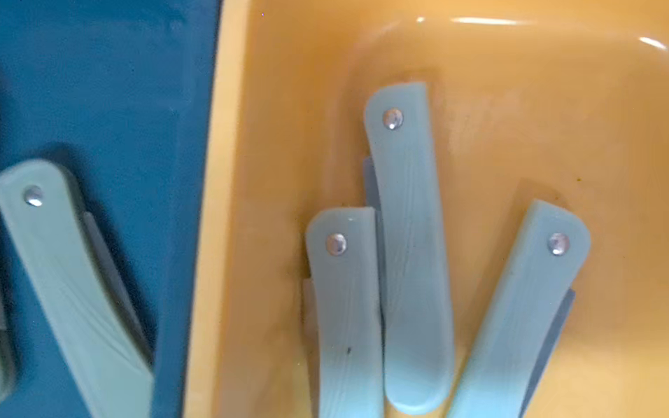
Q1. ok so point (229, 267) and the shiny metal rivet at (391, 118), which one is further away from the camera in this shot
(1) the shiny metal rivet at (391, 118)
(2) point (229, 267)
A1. 1

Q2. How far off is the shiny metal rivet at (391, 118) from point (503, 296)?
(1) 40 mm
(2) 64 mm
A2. 2

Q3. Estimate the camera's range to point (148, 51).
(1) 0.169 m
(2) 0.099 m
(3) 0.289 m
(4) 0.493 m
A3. 1

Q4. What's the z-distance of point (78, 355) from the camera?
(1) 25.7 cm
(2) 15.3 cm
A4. 2

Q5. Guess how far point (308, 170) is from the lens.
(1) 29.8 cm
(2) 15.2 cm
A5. 2

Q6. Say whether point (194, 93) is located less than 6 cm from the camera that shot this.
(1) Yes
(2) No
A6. 2

